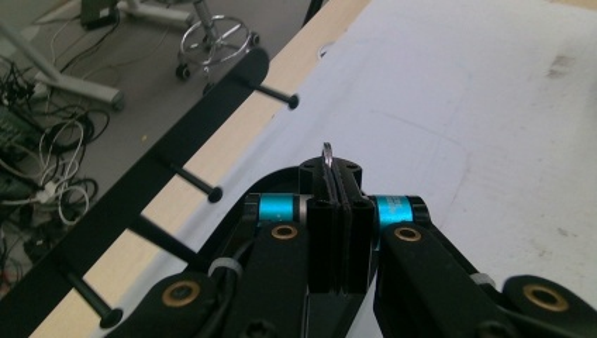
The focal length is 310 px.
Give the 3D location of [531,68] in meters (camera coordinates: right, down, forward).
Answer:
(0.316, -0.137, 0.411)

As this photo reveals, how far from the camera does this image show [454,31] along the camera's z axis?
1.518 ft

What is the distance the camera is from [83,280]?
0.145m

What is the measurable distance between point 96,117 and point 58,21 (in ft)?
3.089

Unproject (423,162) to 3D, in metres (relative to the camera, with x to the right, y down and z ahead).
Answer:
(0.145, -0.008, 0.356)

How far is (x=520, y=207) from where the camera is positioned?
0.317 metres

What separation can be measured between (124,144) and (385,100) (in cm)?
122.9

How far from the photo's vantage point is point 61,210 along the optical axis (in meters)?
1.158

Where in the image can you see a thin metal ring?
(328,157)

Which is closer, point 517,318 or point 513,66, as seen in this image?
point 517,318

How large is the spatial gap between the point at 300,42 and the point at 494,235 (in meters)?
0.401

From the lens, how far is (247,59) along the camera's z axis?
0.183 metres

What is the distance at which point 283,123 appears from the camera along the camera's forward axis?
408mm

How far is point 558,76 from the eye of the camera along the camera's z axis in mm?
398

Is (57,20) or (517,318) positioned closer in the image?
(517,318)

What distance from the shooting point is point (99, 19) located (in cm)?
171.1

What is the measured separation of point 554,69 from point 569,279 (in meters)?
0.281

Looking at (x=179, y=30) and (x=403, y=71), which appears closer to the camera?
(x=403, y=71)
